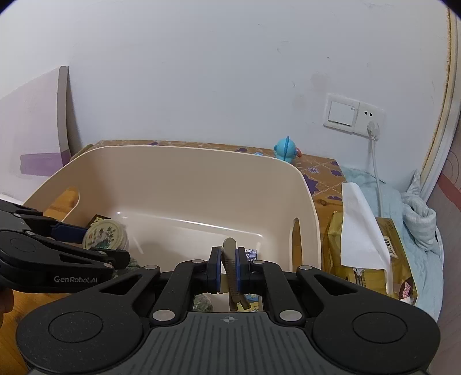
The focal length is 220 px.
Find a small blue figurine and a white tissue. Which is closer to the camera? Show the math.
Small blue figurine: at (285, 148), depth ≈ 44.3 cm
White tissue: at (360, 231), depth ≈ 22.5 cm
Depths: 22.5 < 44.3
Closer: white tissue
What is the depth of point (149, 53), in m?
0.436
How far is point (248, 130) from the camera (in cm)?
54.0
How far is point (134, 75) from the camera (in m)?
0.476
